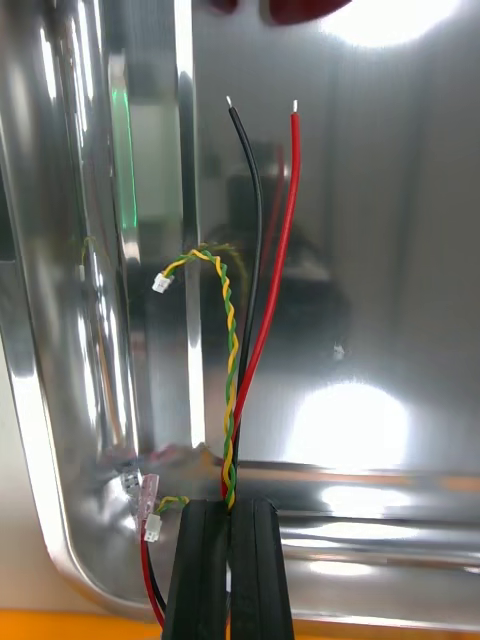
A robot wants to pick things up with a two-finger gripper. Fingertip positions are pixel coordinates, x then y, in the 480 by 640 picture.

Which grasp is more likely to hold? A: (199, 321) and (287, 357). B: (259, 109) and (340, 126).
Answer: A

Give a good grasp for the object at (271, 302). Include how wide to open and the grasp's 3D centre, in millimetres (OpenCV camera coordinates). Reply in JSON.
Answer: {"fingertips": [[191, 254], [329, 362]], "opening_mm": 60, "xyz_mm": [11, -3, 133]}

